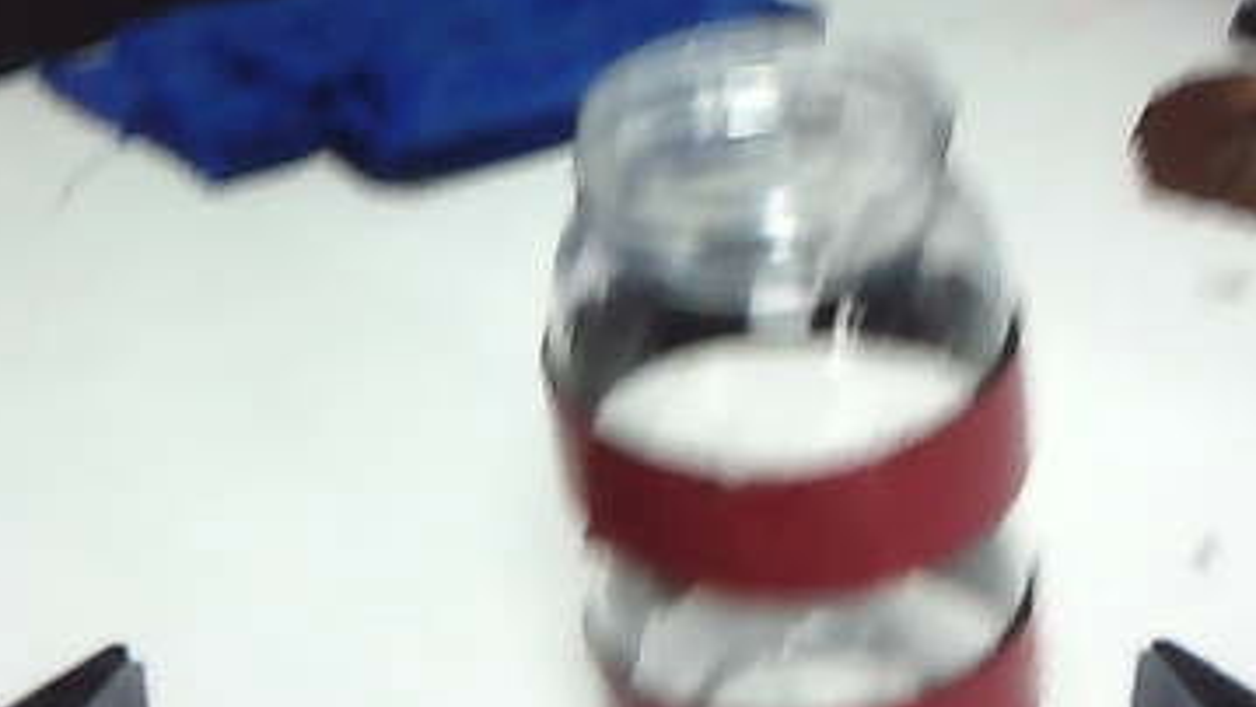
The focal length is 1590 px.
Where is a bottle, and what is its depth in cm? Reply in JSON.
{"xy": [785, 341], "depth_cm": 18.1}
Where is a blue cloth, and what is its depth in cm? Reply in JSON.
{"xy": [442, 50], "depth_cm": 47.4}
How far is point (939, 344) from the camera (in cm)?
18.8
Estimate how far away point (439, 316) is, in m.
0.418
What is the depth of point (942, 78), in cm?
51.3
